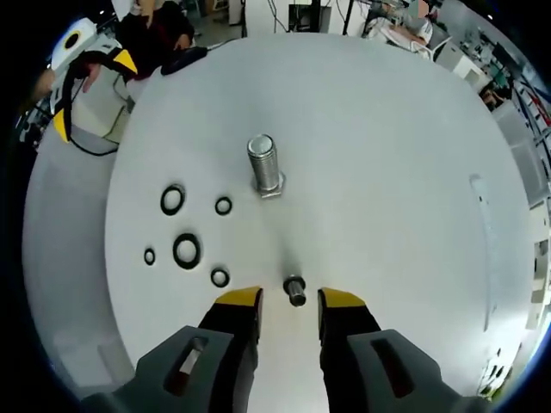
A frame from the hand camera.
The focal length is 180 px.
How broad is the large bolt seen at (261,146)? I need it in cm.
About 1.9 centimeters
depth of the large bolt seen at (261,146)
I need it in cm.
About 11.2 centimeters
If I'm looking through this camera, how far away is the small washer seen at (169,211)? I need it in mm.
About 170 millimeters
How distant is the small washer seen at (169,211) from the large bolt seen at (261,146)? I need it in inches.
About 5.1 inches
